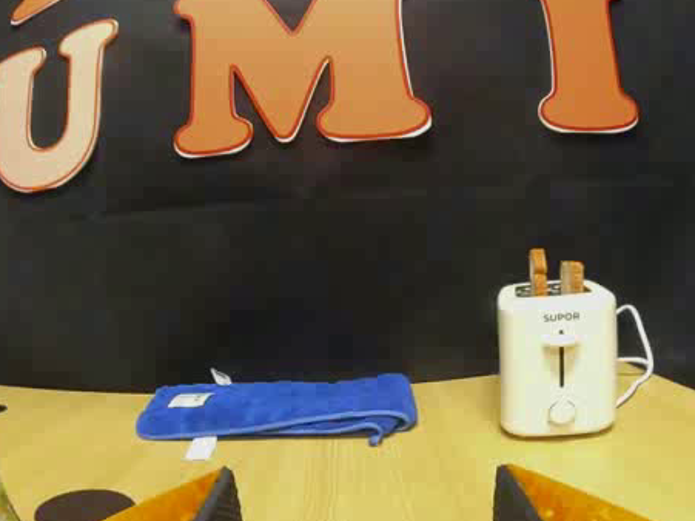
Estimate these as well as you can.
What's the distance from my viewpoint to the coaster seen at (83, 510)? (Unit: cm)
32.3

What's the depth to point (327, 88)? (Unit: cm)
65.8

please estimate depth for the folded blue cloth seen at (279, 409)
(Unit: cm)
55.1

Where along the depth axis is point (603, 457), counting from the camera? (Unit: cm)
37.1

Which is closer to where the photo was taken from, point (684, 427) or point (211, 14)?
point (684, 427)

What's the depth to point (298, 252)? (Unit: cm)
69.1

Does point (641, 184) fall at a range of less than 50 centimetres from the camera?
nope

